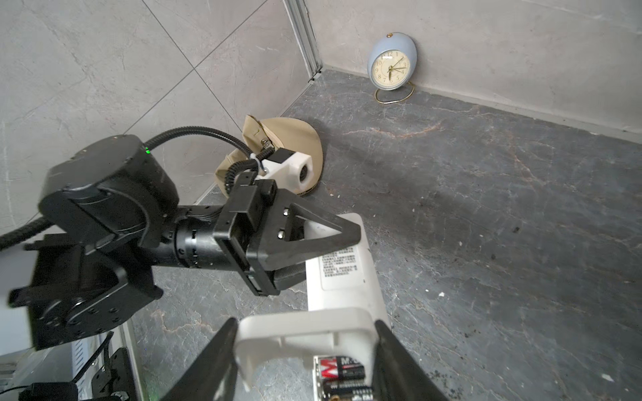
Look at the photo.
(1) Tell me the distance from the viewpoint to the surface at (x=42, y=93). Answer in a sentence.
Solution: The depth of the surface at (x=42, y=93) is 361 mm.
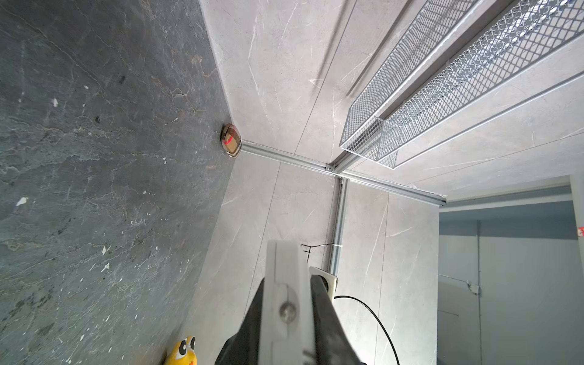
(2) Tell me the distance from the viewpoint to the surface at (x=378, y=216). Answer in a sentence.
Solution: The depth of the surface at (x=378, y=216) is 895 mm.
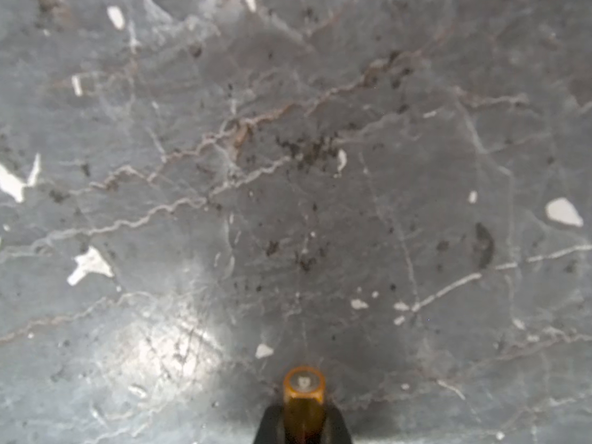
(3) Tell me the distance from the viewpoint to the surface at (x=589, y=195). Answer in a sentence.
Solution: The depth of the surface at (x=589, y=195) is 80 mm.
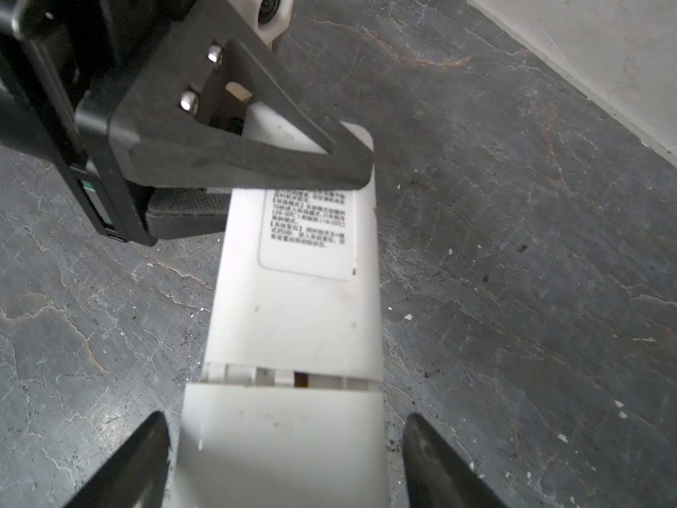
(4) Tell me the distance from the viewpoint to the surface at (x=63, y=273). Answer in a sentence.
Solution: The depth of the surface at (x=63, y=273) is 268 mm.
